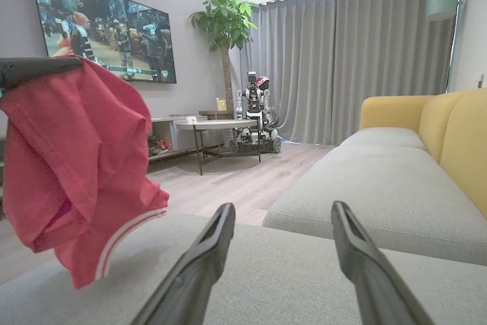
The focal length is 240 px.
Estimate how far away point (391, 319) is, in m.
0.06
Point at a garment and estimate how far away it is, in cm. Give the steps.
Position in the image: (81, 196)
Edge pixels: (43, 77), (112, 250)
Span in pixels = √((112 − 43)² + (250 − 77)²) = 186 px
Actual span ≈ 22.9 cm
Depth = focal length × actual span ÷ span in pixels = 240 × 22.9 ÷ 186 = 29.5 cm
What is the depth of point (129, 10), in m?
1.97
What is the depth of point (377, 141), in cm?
150.7
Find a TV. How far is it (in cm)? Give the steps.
Position in the image: (101, 27)
Edge pixels: (39, 12), (172, 53)
Span in pixels = √((172 − 39)² + (53 − 12)²) = 139 px
Actual span ≈ 105.1 cm
Depth = focal length × actual span ÷ span in pixels = 240 × 105.1 ÷ 139 = 181.5 cm
